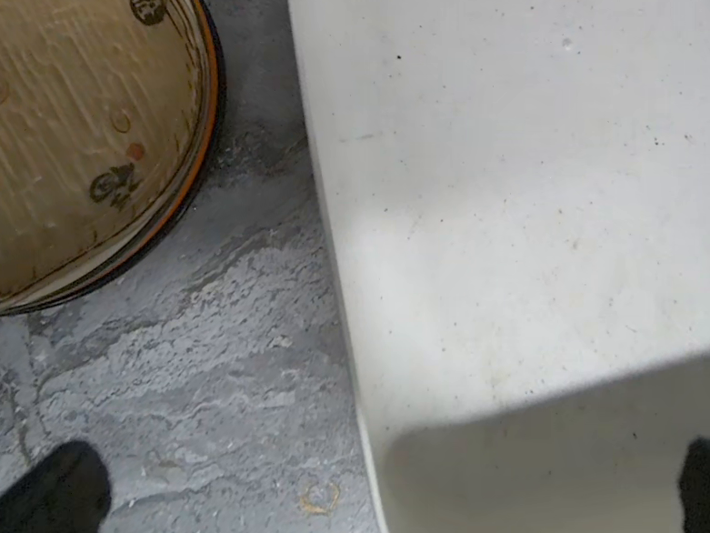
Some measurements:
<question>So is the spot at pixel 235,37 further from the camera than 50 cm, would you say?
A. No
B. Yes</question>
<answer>A</answer>
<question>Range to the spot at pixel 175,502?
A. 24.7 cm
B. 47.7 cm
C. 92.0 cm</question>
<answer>A</answer>
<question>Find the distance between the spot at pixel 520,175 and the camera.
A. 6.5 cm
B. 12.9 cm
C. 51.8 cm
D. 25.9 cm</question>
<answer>D</answer>
